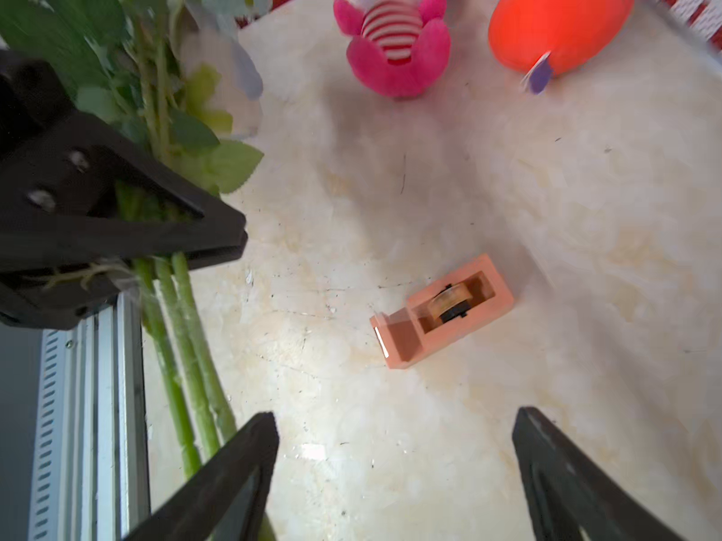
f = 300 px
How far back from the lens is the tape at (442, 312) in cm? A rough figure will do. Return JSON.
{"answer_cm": 25}
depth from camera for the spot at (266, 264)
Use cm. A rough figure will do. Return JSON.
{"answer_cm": 39}
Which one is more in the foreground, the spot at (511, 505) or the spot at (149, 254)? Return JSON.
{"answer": "spot at (149, 254)"}
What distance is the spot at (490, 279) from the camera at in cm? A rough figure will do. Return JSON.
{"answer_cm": 24}
